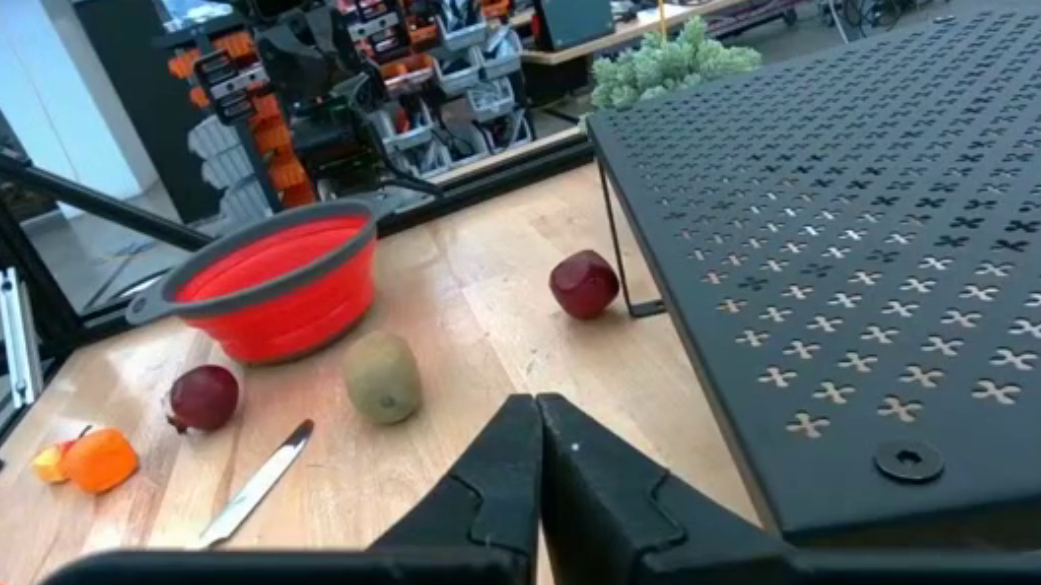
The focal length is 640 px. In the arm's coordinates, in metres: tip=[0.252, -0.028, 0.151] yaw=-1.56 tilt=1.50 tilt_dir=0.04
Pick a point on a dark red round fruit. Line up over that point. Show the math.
Dark red round fruit: pixel (206, 387)
Where the gripper would land: (560, 509)
Offset right in the picture ≈ -0.246 m
Offset up in the picture ≈ 0.297 m
Picture right, in the arm's axes = (cos(yaw), sin(yaw)) = (cos(-1.56), sin(-1.56)) = (0.011, -1.000)
Picture up, in the arm's axes = (-sin(yaw), cos(yaw)) = (1.000, 0.011)
Move = offset right * picture right + offset up * picture up = -0.246 * (0.011, -1.000) + 0.297 * (1.000, 0.011) = (0.294, 0.249) m
Target = tip + move = (0.252, -0.028) + (0.294, 0.249) = (0.546, 0.221) m
Distance to move = sqrt(0.294^2 + 0.249^2) = 0.385 m
Lined up before moving (within 0.02 m)? 0.385 >= 0.02, so no
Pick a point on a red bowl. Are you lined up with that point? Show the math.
Red bowl: pixel (273, 288)
Where the gripper would land: (560, 509)
Offset right in the picture ≈ -0.183 m
Offset up in the picture ≈ 0.336 m
Picture right, in the arm's axes = (cos(yaw), sin(yaw)) = (cos(-1.56), sin(-1.56)) = (0.011, -1.000)
Picture up, in the arm's axes = (-sin(yaw), cos(yaw)) = (1.000, 0.011)
Move = offset right * picture right + offset up * picture up = -0.183 * (0.011, -1.000) + 0.336 * (1.000, 0.011) = (0.334, 0.187) m
Target = tip + move = (0.252, -0.028) + (0.334, 0.187) = (0.586, 0.159) m
Distance to move = sqrt(0.334^2 + 0.187^2) = 0.383 m
Lined up (within 0.02 m)? 0.383 >= 0.02, so no
